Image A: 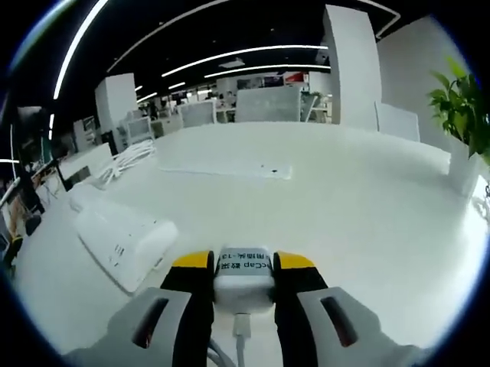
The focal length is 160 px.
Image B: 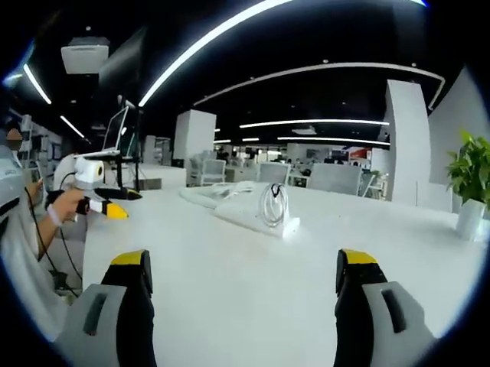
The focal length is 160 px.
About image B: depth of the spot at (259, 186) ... 1000 mm
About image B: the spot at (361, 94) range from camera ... 2366 mm
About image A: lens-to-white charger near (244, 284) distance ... 71 mm
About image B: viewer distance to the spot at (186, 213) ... 416 mm
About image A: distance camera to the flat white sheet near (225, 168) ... 318 mm
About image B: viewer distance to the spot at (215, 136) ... 5982 mm
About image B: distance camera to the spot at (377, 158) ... 3206 mm
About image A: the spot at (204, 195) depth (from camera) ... 240 mm
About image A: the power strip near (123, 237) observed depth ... 127 mm
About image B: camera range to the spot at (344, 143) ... 3932 mm
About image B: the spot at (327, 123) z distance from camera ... 4061 mm
